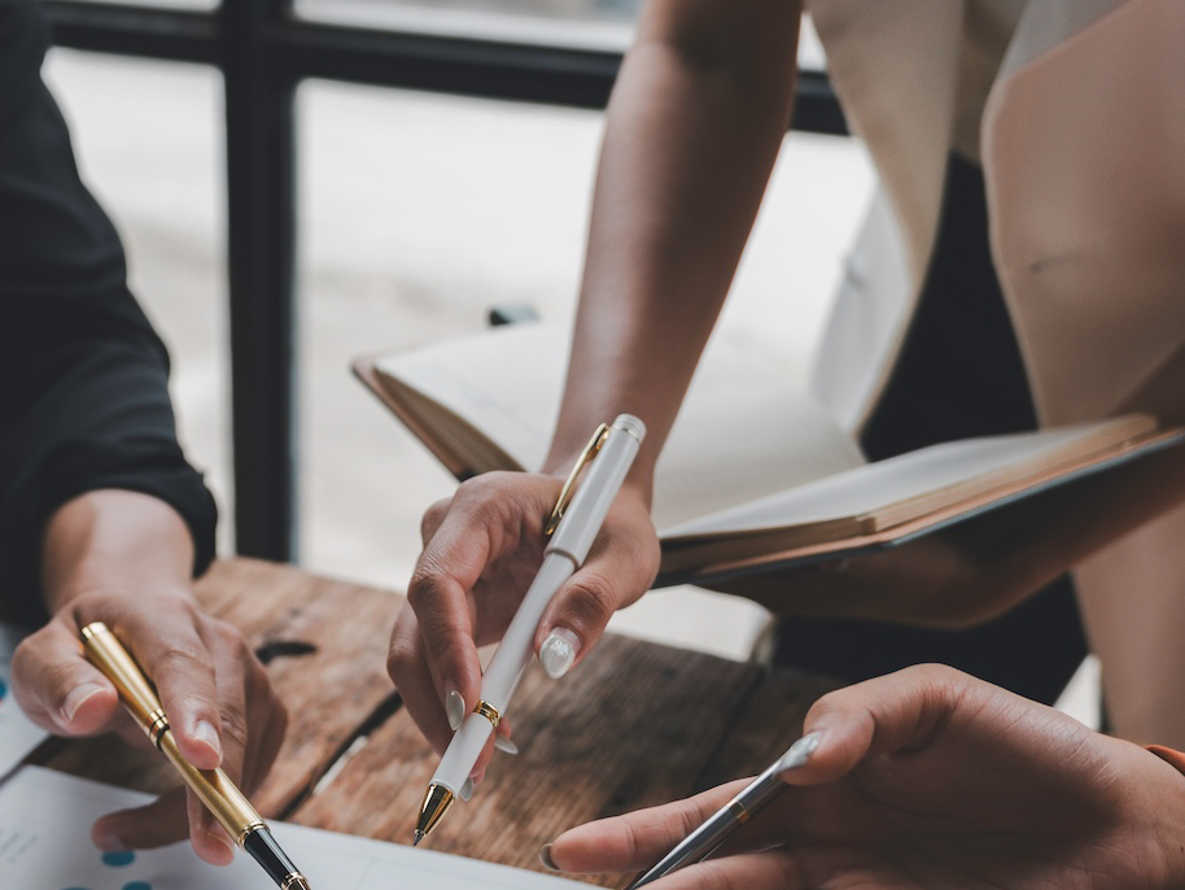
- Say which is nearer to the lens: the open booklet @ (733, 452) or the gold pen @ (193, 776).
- The gold pen is closest.
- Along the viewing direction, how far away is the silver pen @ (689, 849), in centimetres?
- Somewhere near 51.0 centimetres.
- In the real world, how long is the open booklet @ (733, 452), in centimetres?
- 30.8 centimetres, roughly.
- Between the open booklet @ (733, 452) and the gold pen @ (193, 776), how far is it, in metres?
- I'd say 0.308 metres.
